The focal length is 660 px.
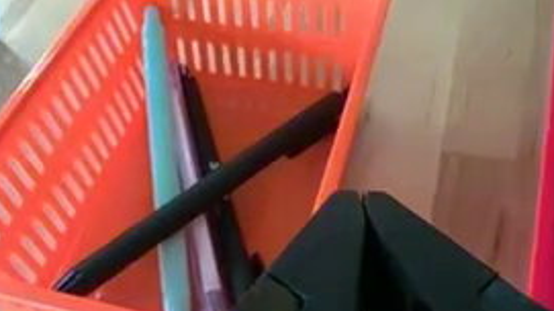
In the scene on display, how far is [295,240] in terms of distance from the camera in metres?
0.086

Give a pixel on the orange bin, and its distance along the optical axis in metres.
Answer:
(162, 146), 0.247 metres

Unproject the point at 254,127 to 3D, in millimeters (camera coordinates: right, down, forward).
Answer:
(-9, -12, 275)

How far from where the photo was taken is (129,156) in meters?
0.271

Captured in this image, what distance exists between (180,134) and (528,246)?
0.134 m

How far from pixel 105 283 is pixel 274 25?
0.395 ft

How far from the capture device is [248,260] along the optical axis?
23.0cm

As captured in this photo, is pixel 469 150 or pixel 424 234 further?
pixel 469 150

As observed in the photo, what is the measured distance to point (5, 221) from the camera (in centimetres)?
21.8

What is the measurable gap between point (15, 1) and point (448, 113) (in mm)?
238

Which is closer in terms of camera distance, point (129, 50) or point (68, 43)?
point (68, 43)

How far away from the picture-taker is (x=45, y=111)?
0.233m

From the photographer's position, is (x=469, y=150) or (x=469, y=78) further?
(x=469, y=78)

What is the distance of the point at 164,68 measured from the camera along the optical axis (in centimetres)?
26.8

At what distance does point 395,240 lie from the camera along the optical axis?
0.085m

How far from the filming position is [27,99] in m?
0.225

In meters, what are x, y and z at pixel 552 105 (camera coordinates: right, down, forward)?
(0.086, -0.016, 0.202)

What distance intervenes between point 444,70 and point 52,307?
0.193 metres
